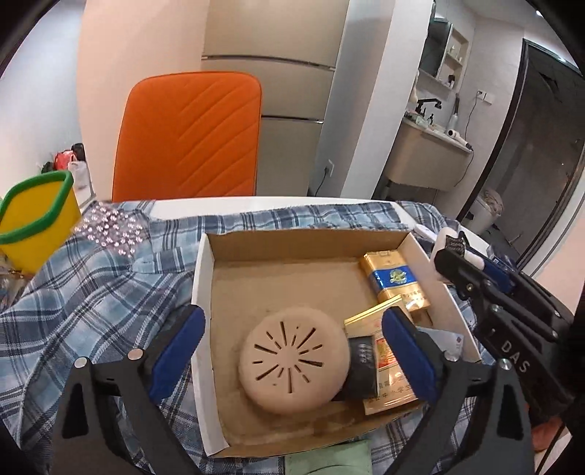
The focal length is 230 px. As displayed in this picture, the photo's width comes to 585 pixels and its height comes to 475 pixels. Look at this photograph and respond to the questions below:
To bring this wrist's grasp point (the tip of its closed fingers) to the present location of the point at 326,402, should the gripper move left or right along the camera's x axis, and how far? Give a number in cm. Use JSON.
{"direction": "right", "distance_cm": 2.2}

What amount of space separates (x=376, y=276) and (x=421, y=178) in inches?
56.53

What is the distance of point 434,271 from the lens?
0.144 meters

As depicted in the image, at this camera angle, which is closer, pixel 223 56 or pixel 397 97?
pixel 223 56

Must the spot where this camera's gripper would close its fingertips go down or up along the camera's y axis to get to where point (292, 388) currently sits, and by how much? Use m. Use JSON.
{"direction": "down", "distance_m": 0.056}

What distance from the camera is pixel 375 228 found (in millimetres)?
320

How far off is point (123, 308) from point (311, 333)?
0.158 m

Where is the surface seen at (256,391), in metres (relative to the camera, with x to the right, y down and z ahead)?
(-0.023, 0.097, 0.124)

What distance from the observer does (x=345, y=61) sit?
98.3 centimetres

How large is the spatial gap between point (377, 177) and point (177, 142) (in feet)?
3.753

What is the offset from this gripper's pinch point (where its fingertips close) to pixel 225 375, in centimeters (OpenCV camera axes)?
(-5.1, 6.8, 1.7)

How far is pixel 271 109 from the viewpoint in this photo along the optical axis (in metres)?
0.769

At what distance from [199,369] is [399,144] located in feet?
4.679

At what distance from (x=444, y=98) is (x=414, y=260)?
2.005 m

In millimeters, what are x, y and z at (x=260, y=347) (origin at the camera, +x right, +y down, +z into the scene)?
(-22, 75, 150)

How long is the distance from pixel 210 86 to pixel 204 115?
64mm

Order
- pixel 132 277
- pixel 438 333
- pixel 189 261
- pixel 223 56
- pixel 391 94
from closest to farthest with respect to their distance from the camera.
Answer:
pixel 438 333 → pixel 132 277 → pixel 189 261 → pixel 223 56 → pixel 391 94

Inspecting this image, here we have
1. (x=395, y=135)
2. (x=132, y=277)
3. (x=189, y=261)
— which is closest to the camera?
(x=132, y=277)

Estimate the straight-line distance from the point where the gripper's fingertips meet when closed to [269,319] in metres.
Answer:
0.046

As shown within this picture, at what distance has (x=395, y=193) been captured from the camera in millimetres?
1895

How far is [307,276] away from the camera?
0.232m

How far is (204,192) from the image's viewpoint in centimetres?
46.1

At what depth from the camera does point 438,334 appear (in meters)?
0.158

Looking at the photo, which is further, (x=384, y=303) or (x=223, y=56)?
(x=223, y=56)

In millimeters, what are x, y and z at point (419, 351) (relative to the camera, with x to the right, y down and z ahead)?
(50, 42, 71)

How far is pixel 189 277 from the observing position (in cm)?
20.2
